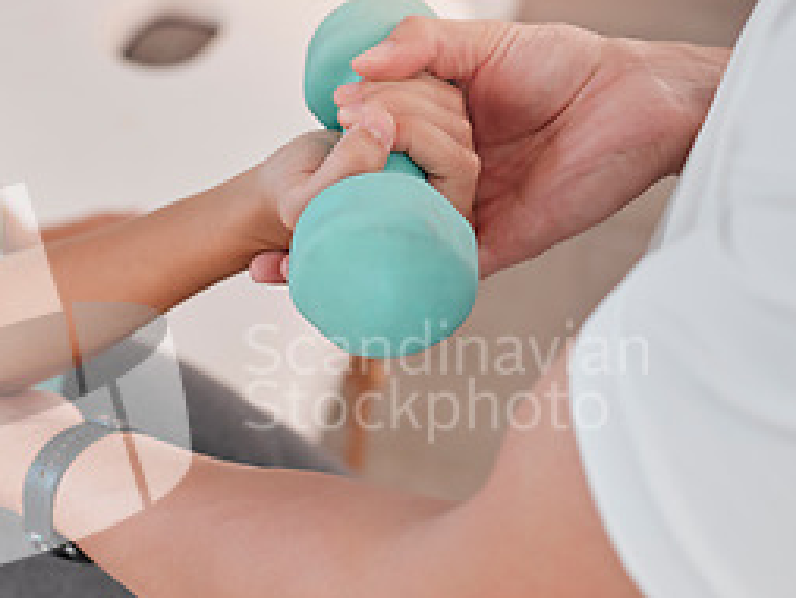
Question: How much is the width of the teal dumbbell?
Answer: 0.063 m

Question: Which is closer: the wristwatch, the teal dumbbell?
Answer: The teal dumbbell

